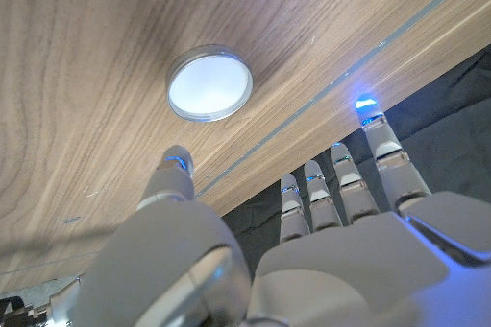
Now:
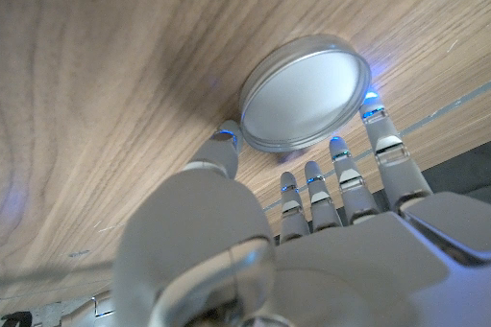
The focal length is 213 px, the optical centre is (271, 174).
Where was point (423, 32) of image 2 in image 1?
[285, 34]
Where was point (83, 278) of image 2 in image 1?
[76, 249]
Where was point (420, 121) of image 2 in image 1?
[324, 89]
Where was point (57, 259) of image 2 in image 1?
[54, 226]
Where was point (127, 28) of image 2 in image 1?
[95, 53]
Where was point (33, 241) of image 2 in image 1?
[36, 206]
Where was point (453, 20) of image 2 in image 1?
[302, 26]
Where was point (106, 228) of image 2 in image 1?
[93, 193]
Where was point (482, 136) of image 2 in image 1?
[392, 97]
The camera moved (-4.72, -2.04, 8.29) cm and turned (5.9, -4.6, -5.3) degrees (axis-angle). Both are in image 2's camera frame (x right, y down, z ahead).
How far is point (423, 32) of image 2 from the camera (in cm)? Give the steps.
Match in image 1: (285, 34)
Lens distortion: small, but non-square pixels can throw off triangulation
Depth: about 12.1 cm
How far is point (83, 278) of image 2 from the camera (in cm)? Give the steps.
Match in image 1: (76, 249)
Lens distortion: small, but non-square pixels can throw off triangulation
Depth: about 41.7 cm
